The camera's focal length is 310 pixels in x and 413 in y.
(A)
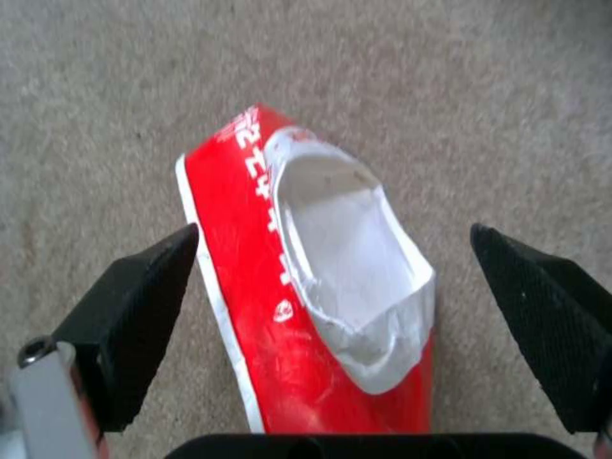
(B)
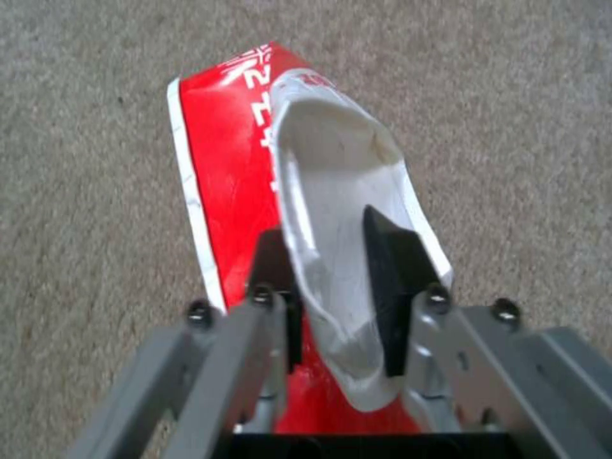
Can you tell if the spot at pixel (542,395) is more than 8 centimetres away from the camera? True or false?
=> False
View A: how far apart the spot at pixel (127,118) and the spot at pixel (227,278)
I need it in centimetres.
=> Close to 11.6 centimetres.
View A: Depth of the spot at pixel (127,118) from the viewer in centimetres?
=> I'd say 19.3 centimetres.
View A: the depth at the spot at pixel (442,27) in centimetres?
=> The spot at pixel (442,27) sits about 18.8 centimetres away.
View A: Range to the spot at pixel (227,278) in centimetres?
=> It's about 13.9 centimetres away.
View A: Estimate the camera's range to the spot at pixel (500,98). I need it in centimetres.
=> 17.7 centimetres, roughly.
